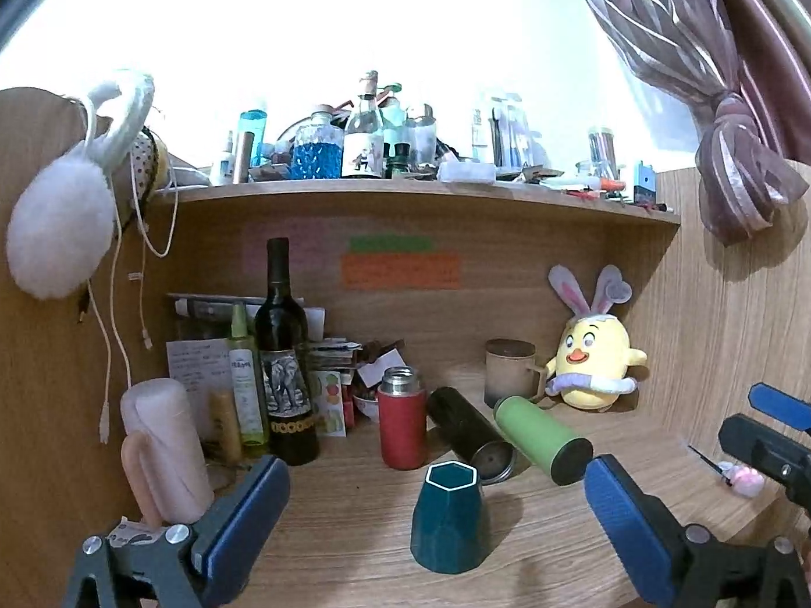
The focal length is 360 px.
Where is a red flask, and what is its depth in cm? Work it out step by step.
Position in the image: (402, 418)
Edges: (378, 418), (426, 417)
Size in the image = sqrt((426 - 378)**2 + (418 - 417)**2) = 48 px
Physical size ~ 6.0 cm
Depth = focal length * physical size / size in the image = 360 * 6.0 / 48 = 45.0 cm
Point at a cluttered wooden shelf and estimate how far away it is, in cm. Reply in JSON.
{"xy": [415, 186], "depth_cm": 36.7}
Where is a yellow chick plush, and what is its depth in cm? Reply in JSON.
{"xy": [593, 359], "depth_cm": 57.9}
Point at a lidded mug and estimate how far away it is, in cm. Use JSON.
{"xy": [511, 373], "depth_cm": 60.0}
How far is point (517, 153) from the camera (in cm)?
55.4
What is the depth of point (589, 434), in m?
0.538
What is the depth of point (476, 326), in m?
0.665
